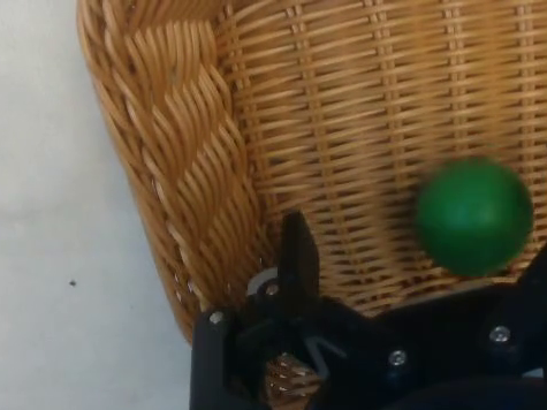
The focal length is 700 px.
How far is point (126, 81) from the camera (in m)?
0.21
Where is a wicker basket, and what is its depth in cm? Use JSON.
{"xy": [251, 109], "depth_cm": 26.9}
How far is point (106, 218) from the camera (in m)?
0.31
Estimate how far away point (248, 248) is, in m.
0.28
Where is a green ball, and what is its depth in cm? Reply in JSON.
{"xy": [473, 210], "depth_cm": 25.0}
